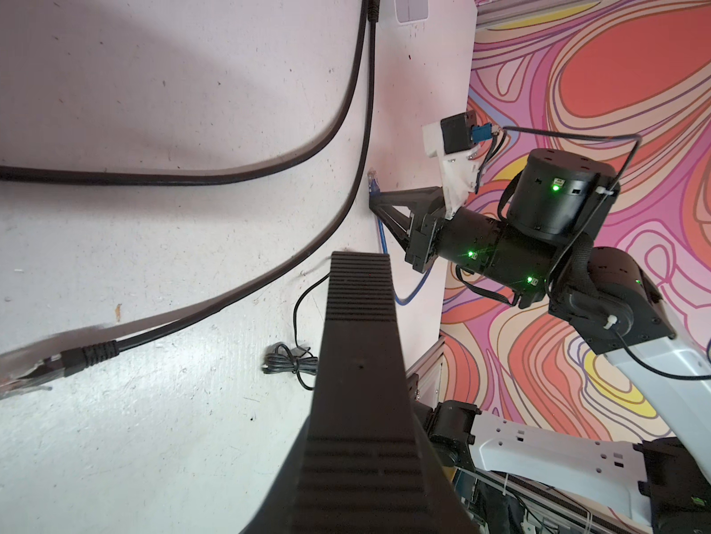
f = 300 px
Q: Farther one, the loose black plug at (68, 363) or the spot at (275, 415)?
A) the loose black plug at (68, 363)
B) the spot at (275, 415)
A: B
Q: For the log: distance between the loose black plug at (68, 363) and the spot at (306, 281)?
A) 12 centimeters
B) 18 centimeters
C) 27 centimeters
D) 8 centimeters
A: B
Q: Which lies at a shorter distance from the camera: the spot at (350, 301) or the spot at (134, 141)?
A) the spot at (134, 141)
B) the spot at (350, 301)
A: B
